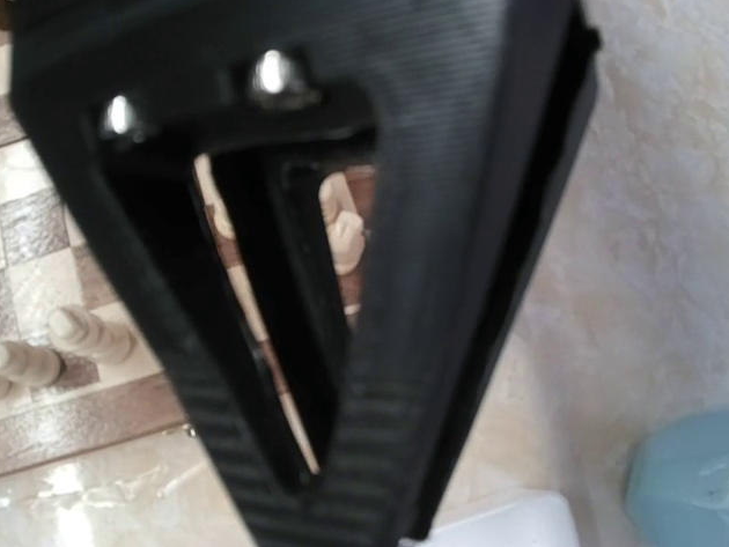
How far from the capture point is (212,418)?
0.069m

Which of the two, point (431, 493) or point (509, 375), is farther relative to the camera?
point (509, 375)

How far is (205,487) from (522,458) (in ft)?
0.469

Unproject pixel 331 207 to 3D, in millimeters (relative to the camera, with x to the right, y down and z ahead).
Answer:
(-14, -28, 251)

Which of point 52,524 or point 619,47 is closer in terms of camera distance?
point 52,524

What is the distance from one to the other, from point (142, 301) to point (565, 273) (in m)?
0.253

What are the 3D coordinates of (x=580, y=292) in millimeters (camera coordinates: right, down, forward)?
(108, 9, 285)

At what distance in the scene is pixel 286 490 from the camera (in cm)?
6.8

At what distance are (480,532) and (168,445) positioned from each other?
0.143 meters

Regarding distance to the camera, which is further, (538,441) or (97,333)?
(538,441)

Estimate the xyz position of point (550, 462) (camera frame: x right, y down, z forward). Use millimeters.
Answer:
(87, 88, 262)

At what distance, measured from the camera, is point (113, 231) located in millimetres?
64

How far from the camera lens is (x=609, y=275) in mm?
289

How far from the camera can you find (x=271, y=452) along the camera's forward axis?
0.069 metres

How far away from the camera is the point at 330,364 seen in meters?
0.095

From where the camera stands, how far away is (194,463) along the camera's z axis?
0.244 m

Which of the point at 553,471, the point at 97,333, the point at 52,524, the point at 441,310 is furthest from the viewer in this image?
the point at 553,471

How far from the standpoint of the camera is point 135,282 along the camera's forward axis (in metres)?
0.066

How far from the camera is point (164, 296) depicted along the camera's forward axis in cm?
6.6

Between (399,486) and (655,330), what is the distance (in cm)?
26.8

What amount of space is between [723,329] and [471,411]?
0.892ft

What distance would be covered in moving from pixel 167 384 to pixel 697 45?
0.369 meters

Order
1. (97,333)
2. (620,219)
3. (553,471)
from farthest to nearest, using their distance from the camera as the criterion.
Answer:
1. (620,219)
2. (553,471)
3. (97,333)
